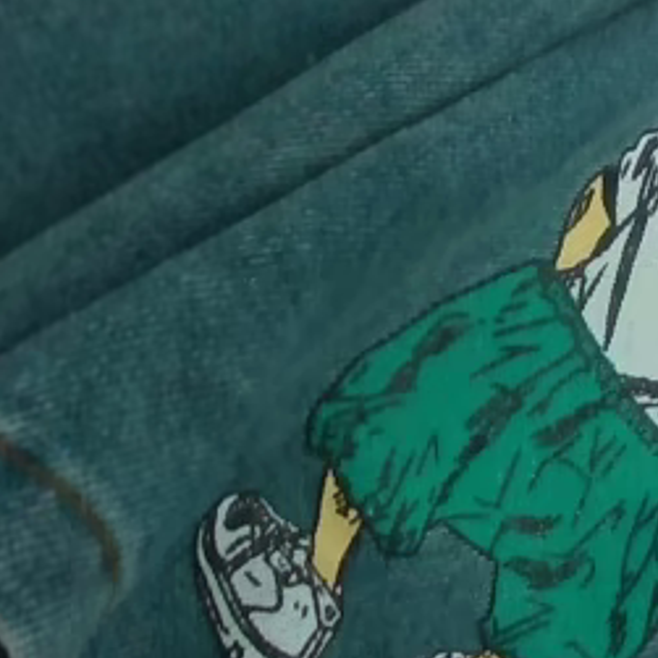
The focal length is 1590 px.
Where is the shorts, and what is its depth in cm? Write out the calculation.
Position in the image: (491, 425)
Opposite edges: (404, 330), (647, 636)
Apparent span = √((647 − 404)² + (636 − 330)²) = 391 px
Real span ≈ 5.6 cm
Distance from the camera = focal length × real span ÷ apparent span = 1590 × 5.6 ÷ 391 = 22.8 cm
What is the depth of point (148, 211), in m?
0.19
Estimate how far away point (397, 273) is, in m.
0.20
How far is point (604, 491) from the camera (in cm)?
23.3
